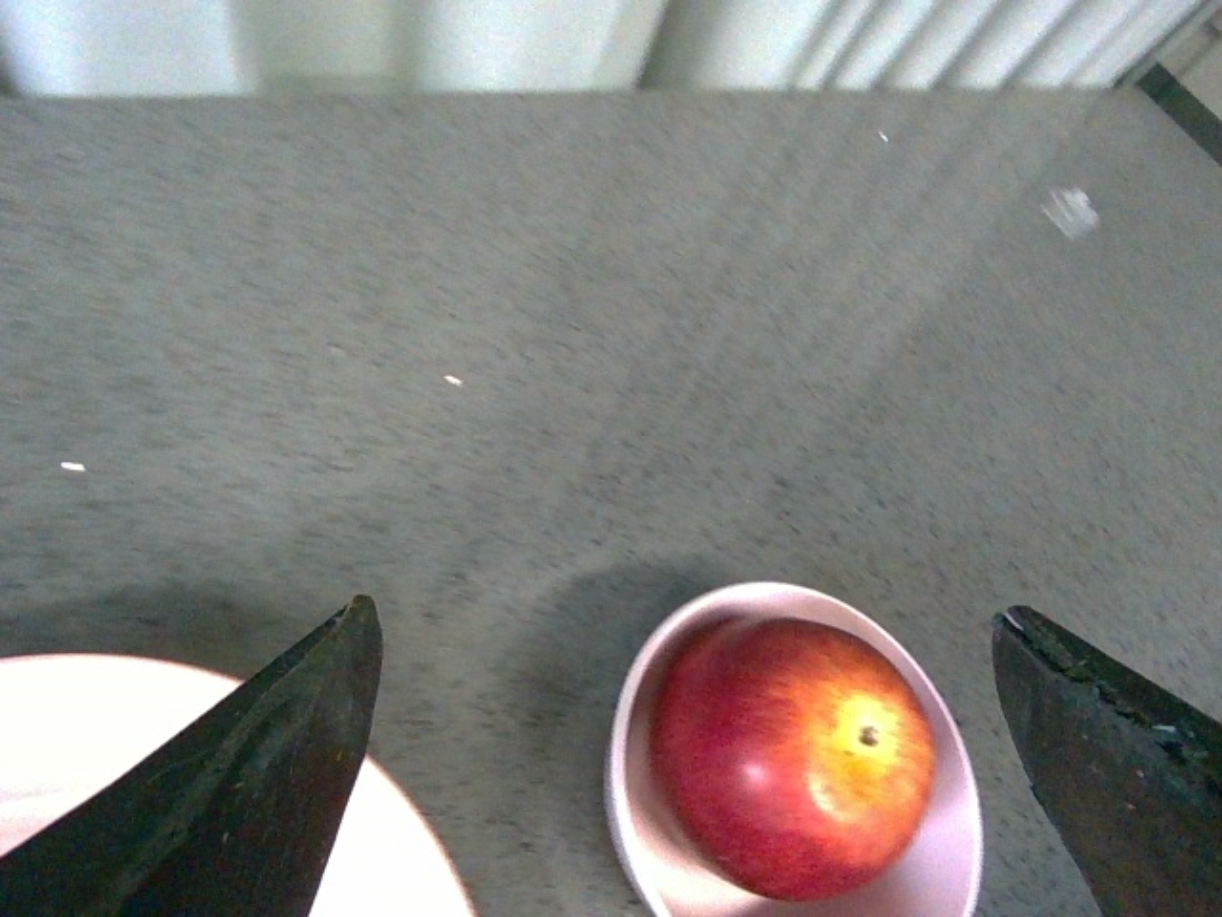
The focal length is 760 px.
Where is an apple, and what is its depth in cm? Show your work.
Pixel: (791, 740)
Endpoints: (649, 753), (933, 765)
Size in the image = √((933 - 649)² + (765 - 753)²) = 284 px
Actual size ≈ 7.8 cm
Distance = focal length · actual size / size in the image = 760 · 7.8 / 284 = 20.9 cm
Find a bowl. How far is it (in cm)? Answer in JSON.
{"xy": [930, 879], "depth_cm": 22.0}
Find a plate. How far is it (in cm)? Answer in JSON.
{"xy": [83, 717], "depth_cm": 19.1}
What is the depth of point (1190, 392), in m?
0.472
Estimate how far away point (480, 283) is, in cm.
33.8
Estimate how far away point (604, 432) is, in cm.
31.6
